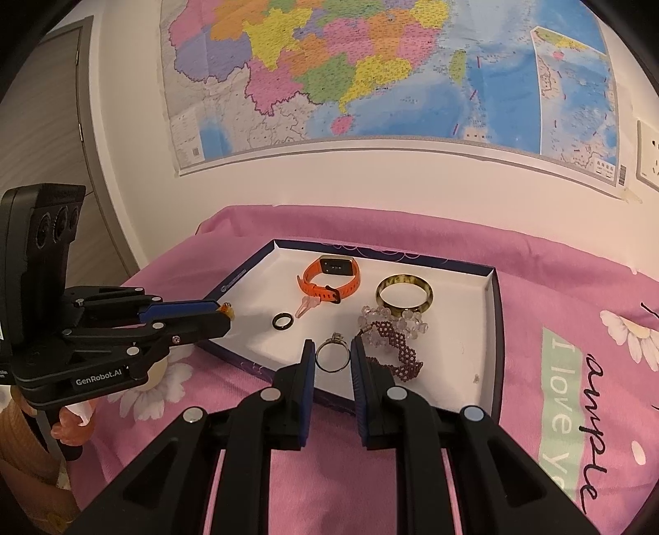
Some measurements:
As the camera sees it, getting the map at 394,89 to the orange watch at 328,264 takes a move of 8.7 centimeters to the left, 23.1 centimeters down and 6.0 centimeters forward.
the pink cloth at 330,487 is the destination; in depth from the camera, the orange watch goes closer
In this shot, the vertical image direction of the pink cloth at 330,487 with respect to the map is down.
